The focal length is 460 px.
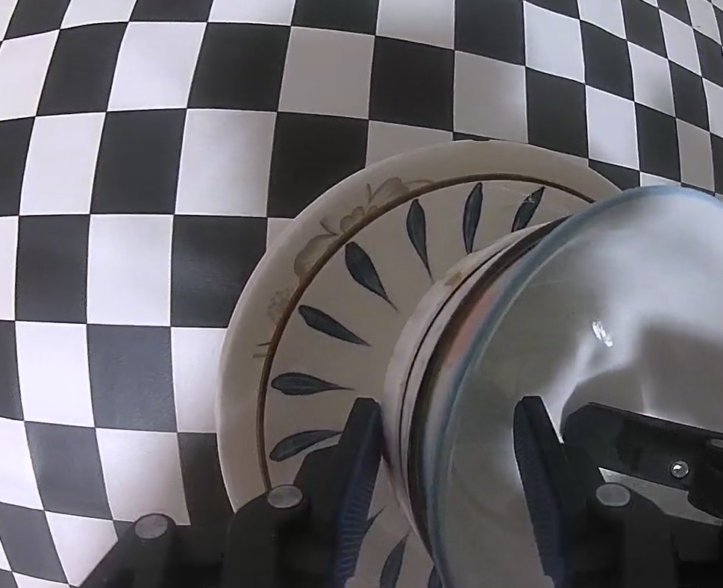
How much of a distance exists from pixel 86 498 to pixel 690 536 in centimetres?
22.4

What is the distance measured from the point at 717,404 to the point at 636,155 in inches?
6.48

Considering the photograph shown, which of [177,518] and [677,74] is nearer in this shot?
[177,518]

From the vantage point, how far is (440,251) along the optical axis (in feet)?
0.506

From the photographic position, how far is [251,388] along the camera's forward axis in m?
0.144

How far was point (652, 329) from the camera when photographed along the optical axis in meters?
0.125

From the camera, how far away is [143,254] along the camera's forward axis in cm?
17.6

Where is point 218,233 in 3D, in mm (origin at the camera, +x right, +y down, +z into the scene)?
(-59, -24, 182)

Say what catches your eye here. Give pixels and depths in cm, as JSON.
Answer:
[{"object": "black-and-white checkered mat", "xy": [145, 80], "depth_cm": 17.1}]

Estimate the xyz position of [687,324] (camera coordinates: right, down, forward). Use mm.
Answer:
(102, 10, 119)

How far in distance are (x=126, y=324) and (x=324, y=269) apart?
9.4 cm

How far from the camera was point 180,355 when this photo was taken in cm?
18.0

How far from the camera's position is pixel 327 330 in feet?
0.491

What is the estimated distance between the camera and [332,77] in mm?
188

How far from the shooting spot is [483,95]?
202mm

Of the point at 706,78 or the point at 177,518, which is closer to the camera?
the point at 177,518

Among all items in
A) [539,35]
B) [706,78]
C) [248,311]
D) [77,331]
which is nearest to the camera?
[248,311]

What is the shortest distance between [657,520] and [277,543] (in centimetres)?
6.4
